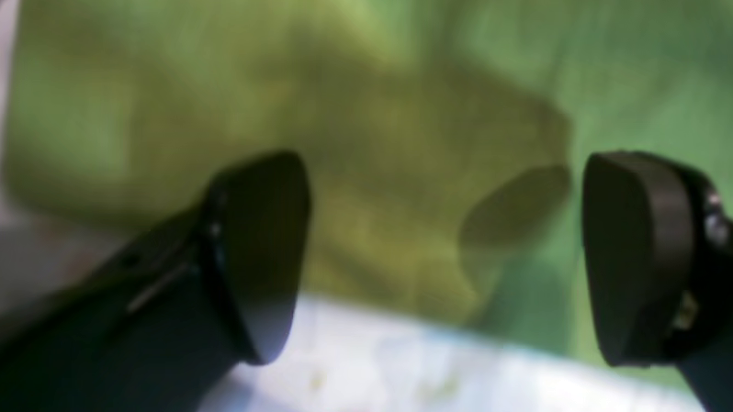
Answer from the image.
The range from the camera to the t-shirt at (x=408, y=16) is four inches.
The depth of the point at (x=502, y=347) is five inches.
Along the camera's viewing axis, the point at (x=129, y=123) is four inches out.
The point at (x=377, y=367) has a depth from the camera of four inches.
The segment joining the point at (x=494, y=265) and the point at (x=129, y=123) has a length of three inches.
